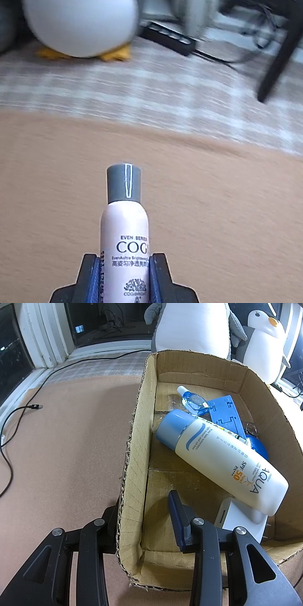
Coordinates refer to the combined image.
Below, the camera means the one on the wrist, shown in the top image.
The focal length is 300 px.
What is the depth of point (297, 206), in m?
0.21
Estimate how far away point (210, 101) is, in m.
0.27
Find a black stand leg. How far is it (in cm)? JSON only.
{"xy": [287, 52], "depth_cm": 22.1}
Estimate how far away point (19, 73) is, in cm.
30.9
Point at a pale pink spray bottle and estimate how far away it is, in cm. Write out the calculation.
Location: (125, 232)
Edges: (100, 250), (149, 251)
Span in the image = sqrt((149 - 100)^2 + (251 - 250)^2) = 49 px
Actual span ≈ 2.0 cm
Depth = focal length * actual span / span in the image = 300 * 2.0 / 49 = 12.2 cm
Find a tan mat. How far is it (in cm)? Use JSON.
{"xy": [292, 261], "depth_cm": 19.0}
